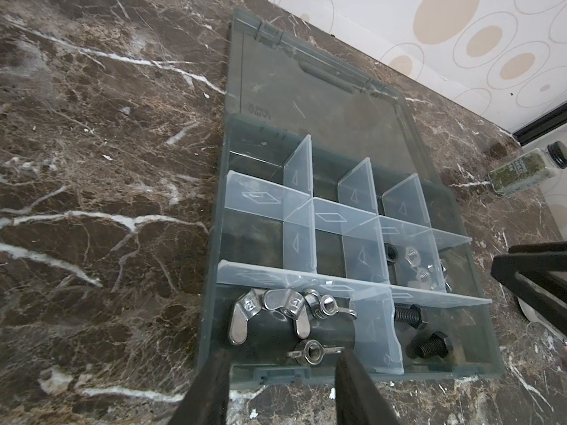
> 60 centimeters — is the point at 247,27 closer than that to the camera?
Yes
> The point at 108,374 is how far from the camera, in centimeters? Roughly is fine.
Roughly 18 centimeters from the viewpoint.
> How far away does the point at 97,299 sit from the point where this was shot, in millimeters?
It's about 189 millimeters away.
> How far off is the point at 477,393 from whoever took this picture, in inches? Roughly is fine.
The camera is 12 inches from the point at 477,393.
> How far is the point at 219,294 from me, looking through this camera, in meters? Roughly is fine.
It's 0.22 meters away.
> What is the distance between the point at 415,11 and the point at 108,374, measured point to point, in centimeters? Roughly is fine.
It comes to 63 centimeters.
